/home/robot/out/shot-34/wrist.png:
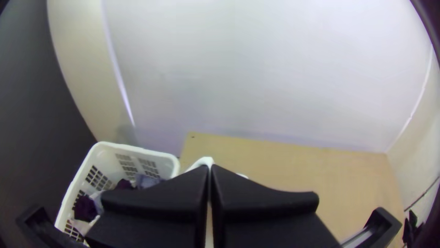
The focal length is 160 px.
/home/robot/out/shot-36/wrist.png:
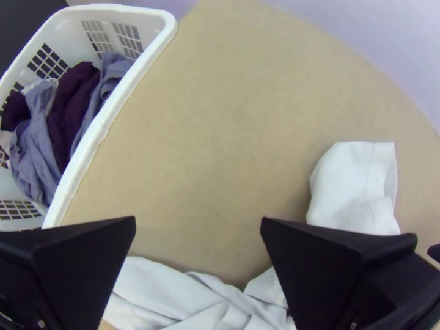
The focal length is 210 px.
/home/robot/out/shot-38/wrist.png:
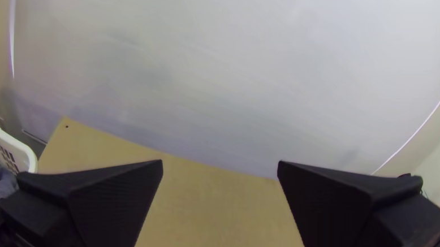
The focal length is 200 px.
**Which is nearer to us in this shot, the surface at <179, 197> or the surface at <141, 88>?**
The surface at <179, 197>.

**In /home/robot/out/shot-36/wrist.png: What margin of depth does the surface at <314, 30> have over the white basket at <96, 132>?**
Approx. 7.4 cm.

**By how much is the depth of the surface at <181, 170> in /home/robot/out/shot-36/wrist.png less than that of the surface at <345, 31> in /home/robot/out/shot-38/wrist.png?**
14.4 cm.

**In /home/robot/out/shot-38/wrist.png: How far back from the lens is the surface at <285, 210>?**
Approx. 50.3 cm.

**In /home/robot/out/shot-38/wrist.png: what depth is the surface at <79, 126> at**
Approx. 37.8 cm.

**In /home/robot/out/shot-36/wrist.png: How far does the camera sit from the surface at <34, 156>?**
Approx. 25.9 cm.

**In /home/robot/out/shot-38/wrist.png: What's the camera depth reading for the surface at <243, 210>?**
Approx. 44.5 cm.

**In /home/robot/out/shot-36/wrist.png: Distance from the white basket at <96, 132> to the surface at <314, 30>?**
Approx. 40.2 cm.

